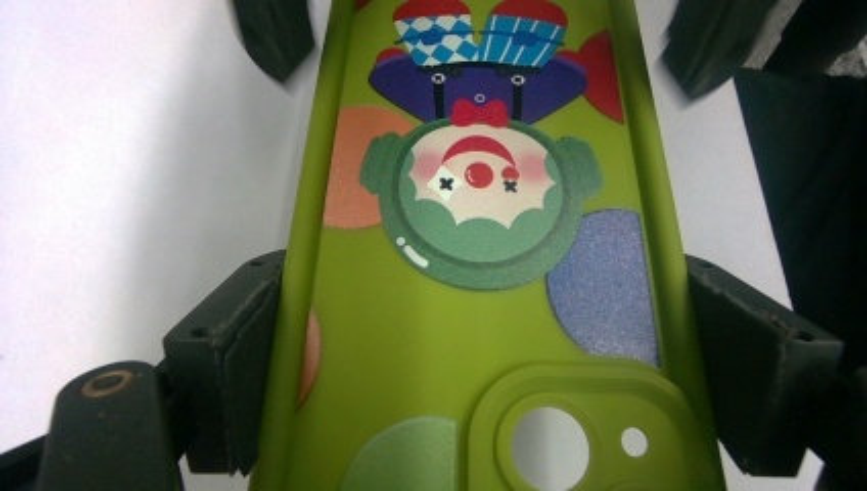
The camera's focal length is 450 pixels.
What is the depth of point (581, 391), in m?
0.067
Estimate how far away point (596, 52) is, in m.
0.092
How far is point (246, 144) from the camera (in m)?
0.163
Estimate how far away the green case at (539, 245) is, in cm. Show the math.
Physical size: about 6.7 cm
Edges: (289, 245), (679, 245)
Size in the image = 679 - 289 = 390 px
Distance = focal length * physical size / size in the image = 450 * 6.7 / 390 = 7.7 cm
